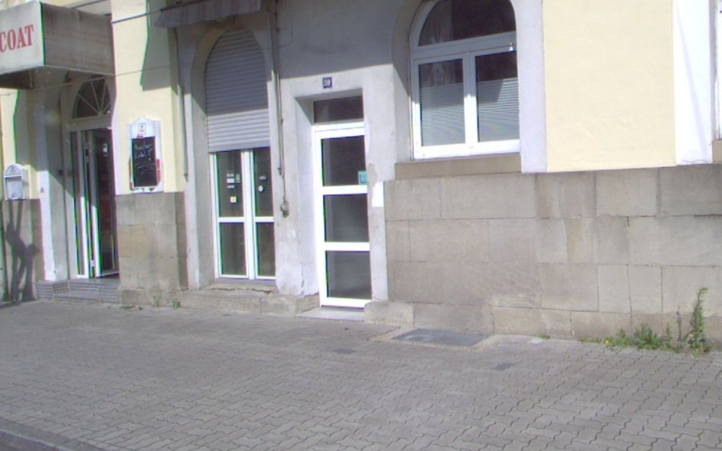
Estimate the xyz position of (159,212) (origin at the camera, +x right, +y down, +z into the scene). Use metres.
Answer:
(-2.60, -0.17, 9.88)

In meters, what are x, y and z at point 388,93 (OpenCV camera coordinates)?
(0.32, -1.37, 7.62)

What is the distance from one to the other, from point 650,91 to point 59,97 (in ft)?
30.4

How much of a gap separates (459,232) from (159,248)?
184 inches

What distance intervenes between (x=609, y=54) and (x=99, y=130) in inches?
340

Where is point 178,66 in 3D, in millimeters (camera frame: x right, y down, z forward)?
(-2313, -1988, 9667)

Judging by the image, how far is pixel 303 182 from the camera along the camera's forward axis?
8604 mm

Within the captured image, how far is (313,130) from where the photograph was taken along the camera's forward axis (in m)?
8.70

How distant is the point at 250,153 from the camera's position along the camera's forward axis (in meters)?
9.42

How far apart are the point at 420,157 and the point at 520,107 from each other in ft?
4.56

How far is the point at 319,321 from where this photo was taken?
8.07 metres

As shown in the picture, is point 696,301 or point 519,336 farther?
point 519,336

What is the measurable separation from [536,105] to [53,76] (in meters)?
8.03

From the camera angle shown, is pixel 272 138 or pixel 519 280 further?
pixel 272 138

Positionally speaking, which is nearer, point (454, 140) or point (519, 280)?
point (519, 280)

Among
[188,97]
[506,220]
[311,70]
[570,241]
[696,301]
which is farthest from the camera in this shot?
[188,97]

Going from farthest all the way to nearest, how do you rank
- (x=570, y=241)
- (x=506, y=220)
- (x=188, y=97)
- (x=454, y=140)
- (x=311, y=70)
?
(x=188, y=97) → (x=311, y=70) → (x=454, y=140) → (x=506, y=220) → (x=570, y=241)

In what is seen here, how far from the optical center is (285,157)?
28.3 ft

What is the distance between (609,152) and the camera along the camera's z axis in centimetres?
606

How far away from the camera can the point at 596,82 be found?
6.10m

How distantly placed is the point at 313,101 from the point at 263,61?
2.96 feet

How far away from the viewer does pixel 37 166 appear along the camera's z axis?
1183 cm

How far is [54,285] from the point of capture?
37.7 ft
